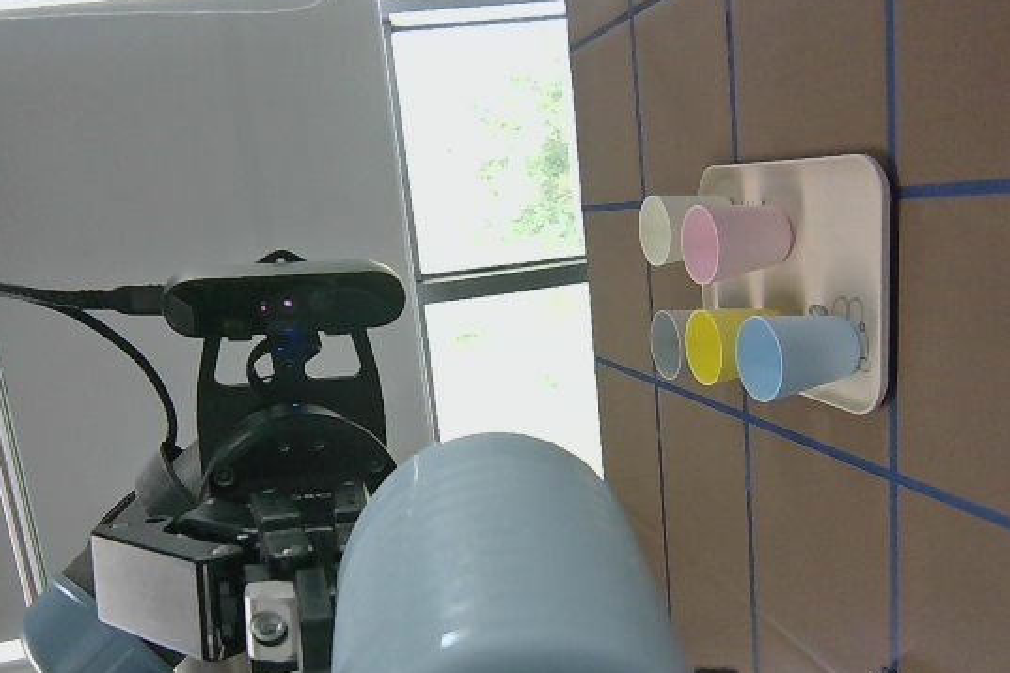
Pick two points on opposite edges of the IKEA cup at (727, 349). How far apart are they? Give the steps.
Physical span: about 7.0 cm
Endpoints: (727, 309), (727, 380)
Apparent span = 380 - 309 = 71 px
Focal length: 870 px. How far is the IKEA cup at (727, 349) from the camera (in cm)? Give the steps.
Distance from the camera = focal length * physical span / apparent span = 870 * 7.0 / 71 = 85.8 cm
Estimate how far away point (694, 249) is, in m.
0.848
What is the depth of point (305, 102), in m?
2.358
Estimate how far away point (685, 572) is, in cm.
121.1
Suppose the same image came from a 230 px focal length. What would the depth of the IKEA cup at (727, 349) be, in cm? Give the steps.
Distance from the camera = focal length * physical span / apparent span = 230 * 7.0 / 71 = 22.7 cm
